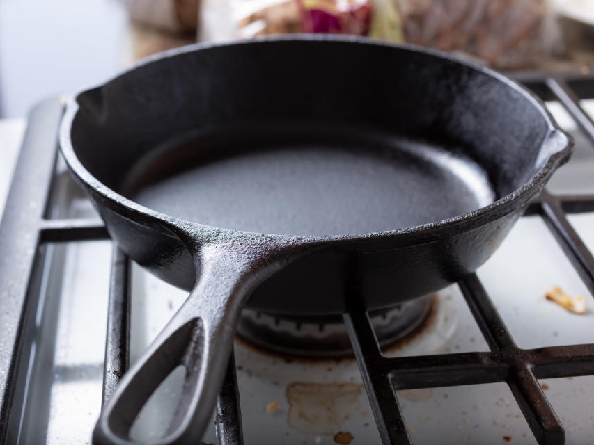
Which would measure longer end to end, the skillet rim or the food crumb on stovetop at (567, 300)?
The skillet rim is larger.

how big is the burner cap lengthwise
It comes to about 8.7 cm.

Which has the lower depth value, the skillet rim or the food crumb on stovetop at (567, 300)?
Should be the skillet rim.

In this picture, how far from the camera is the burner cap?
Estimated at 48.2 cm.

